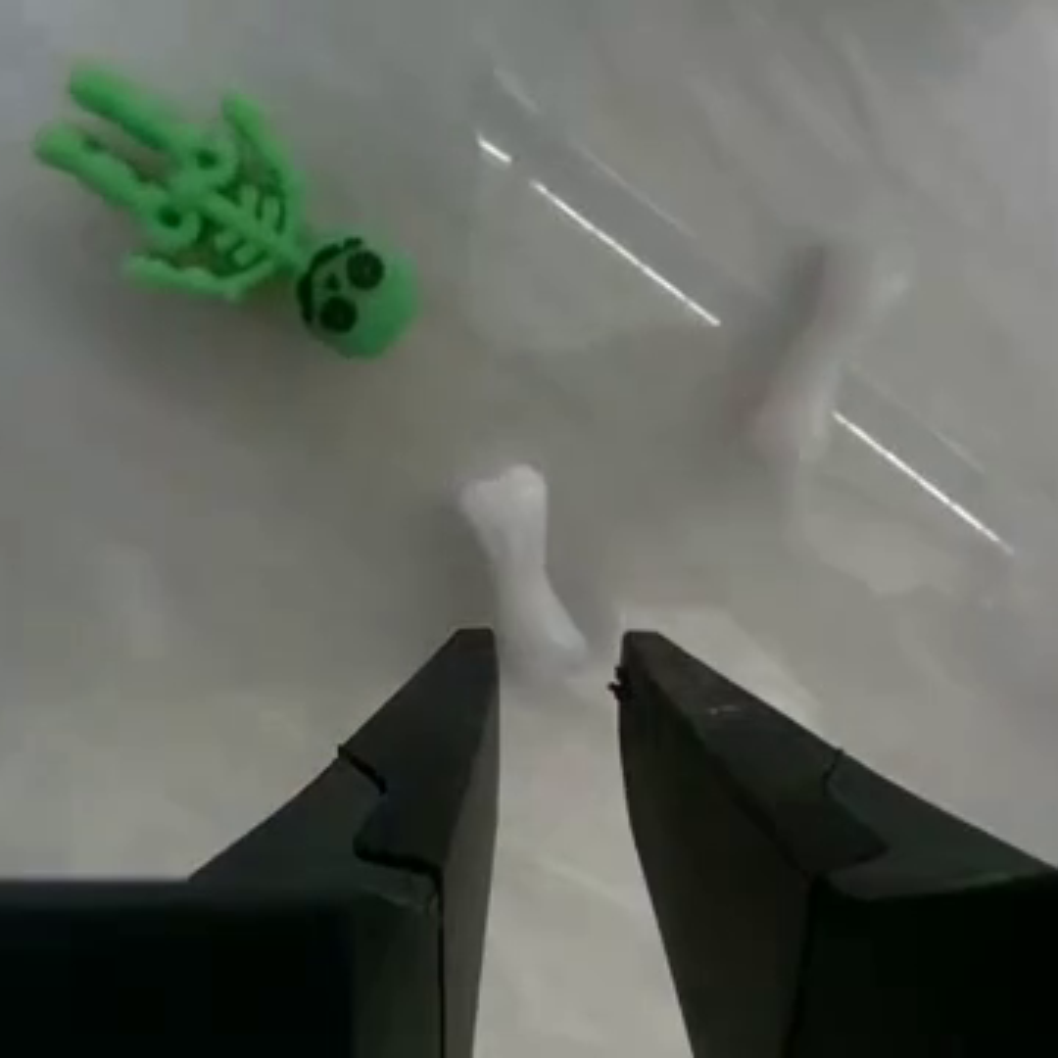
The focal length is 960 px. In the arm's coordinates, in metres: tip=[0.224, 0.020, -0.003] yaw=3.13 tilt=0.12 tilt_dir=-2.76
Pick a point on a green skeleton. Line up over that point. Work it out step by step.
Green skeleton: pixel (236, 213)
Going straight down, the gripper lands at: (571, 662)
Offset right in the image ≈ -0.034 m
Offset up in the image ≈ 0.051 m
Image right, in the arm's axes = (cos(yaw), sin(yaw)) = (cos(3.13), sin(3.13)) = (-1.000, 0.012)
Image up, in the arm's axes = (-sin(yaw), cos(yaw)) = (-0.012, -1.000)
Move = offset right × image right + offset up × image up = -0.034 × (-1.000, 0.012) + 0.051 × (-0.012, -1.000) = (0.033, -0.051) m
New position = tip + move = (0.224, 0.020) + (0.033, -0.051) = (0.257, -0.031) m
Distance to move = √(0.033² + (-0.051)²) = 0.061 m
Lined up to begin with (within 0.02 m)? 0.061 ≥ 0.02, so no
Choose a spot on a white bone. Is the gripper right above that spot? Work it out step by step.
White bone: pixel (524, 559)
Going straight down, the gripper lands at: (571, 662)
Offset right in the image ≈ -0.005 m
Offset up in the image ≈ 0.013 m
Image right, in the arm's axes = (cos(yaw), sin(yaw)) = (cos(3.13), sin(3.13)) = (-1.000, 0.012)
Image up, in the arm's axes = (-sin(yaw), cos(yaw)) = (-0.012, -1.000)
Move = offset right × image right + offset up × image up = -0.005 × (-1.000, 0.012) + 0.013 × (-0.012, -1.000) = (0.005, -0.013) m
New position = tip + move = (0.224, 0.020) + (0.005, -0.013) = (0.229, 0.007) m
Distance to move = √(0.005² + (-0.013)²) = 0.014 m
Lined up (within 0.02 m)? 0.014 < 0.02, so yes
